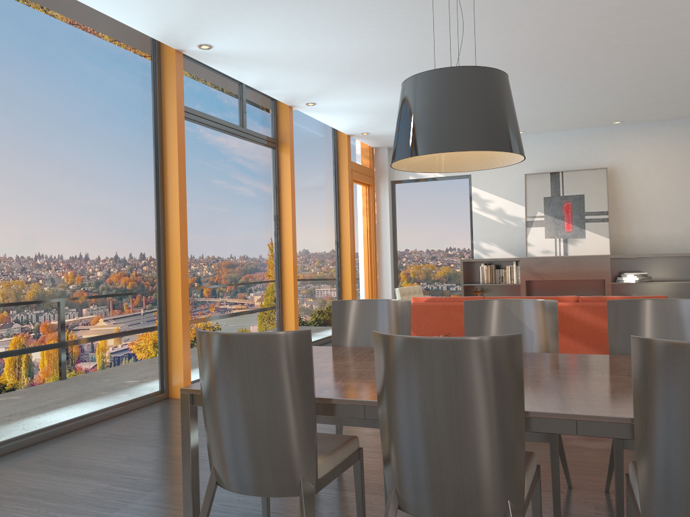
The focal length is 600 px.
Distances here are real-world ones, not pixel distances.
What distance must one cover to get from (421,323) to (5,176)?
343 centimetres

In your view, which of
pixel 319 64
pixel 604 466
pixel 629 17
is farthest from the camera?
pixel 319 64

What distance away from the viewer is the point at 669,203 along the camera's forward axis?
349 inches

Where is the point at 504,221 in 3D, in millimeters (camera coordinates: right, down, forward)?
(2606, -526, 9770)

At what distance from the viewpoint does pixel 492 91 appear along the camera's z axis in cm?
234

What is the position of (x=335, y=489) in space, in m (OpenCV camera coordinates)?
(-0.05, 1.24, 3.13)

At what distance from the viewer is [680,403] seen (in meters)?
1.56

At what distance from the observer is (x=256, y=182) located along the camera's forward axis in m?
7.03

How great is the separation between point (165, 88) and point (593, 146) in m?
6.70

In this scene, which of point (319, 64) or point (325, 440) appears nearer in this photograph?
point (325, 440)

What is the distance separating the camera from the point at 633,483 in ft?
6.32

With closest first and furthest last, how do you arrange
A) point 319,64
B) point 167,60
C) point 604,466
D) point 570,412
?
point 570,412, point 604,466, point 167,60, point 319,64

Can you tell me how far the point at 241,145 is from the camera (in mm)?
6748

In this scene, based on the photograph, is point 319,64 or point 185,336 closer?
point 185,336

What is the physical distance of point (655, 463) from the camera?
5.37 feet

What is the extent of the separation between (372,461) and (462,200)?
23.4ft

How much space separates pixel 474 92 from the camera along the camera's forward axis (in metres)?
2.32

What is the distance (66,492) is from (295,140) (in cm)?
564

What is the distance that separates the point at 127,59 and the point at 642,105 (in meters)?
6.46

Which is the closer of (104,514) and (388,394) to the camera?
(388,394)

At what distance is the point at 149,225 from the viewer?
529 cm

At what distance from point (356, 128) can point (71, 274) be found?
17.5 feet

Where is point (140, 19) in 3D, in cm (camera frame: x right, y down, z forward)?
(-162, -185, 472)
